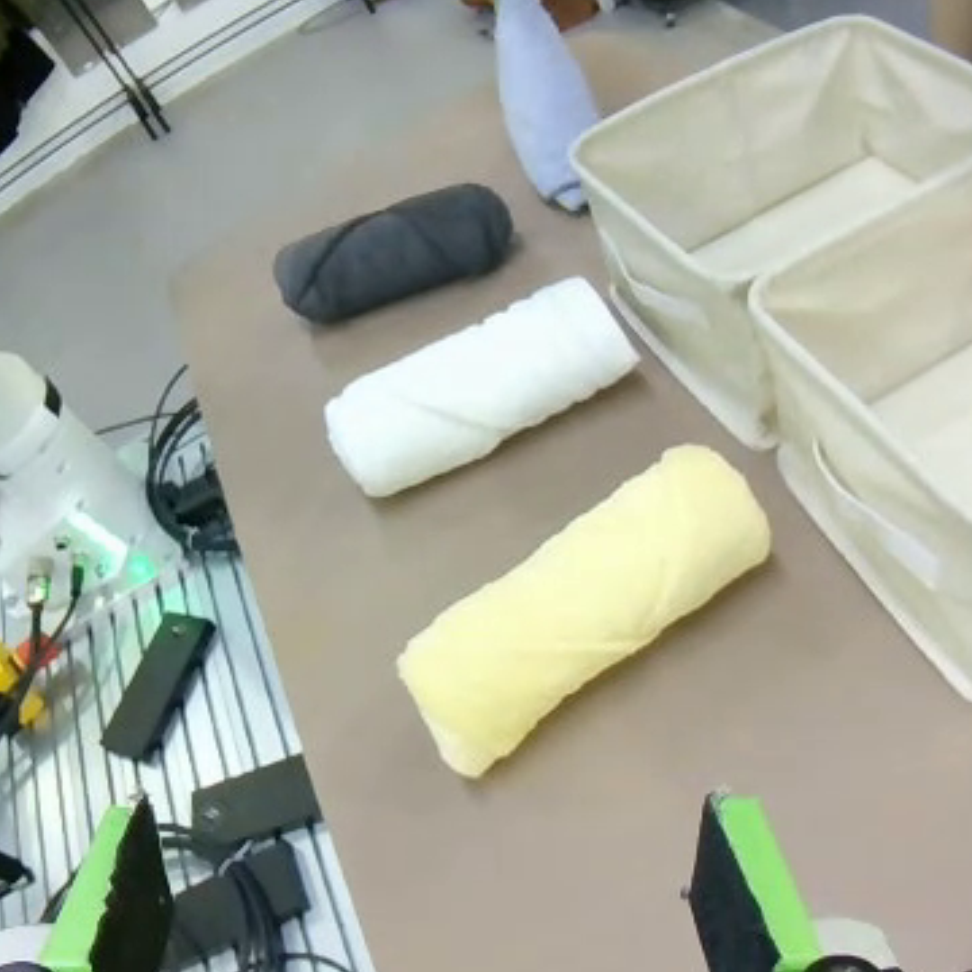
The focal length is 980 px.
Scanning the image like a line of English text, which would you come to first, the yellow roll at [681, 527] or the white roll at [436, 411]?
the white roll
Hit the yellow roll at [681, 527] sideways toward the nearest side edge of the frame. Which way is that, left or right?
right
